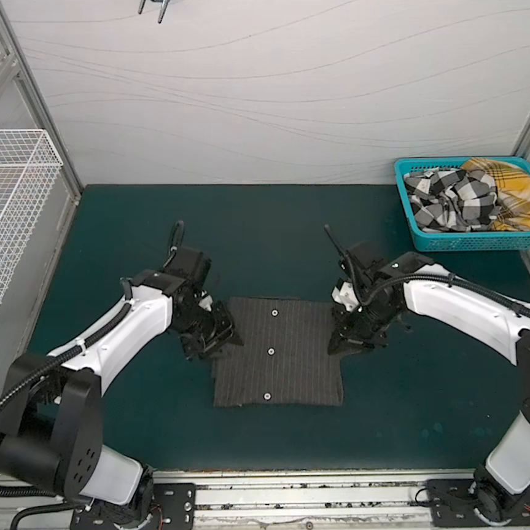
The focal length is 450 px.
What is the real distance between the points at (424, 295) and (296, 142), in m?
0.671
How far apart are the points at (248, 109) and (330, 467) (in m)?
0.788
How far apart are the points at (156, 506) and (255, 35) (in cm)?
90.2
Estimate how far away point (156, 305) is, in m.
0.596
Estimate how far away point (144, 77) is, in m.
1.020
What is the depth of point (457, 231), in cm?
107.4
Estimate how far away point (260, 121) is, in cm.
111.8
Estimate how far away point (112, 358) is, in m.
0.500
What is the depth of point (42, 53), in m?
0.972
